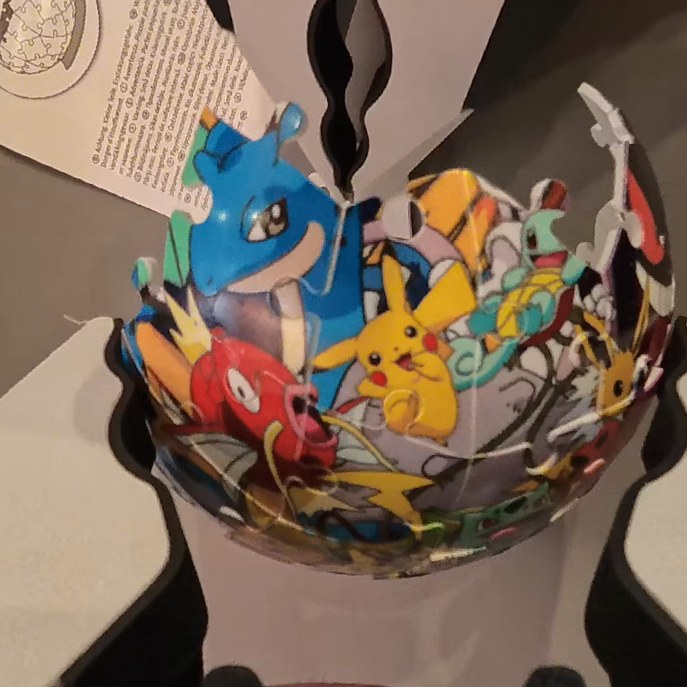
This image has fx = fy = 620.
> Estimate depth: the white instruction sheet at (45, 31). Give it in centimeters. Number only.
21.8
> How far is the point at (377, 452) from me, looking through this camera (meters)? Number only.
0.090
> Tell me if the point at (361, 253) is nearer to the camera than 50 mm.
no
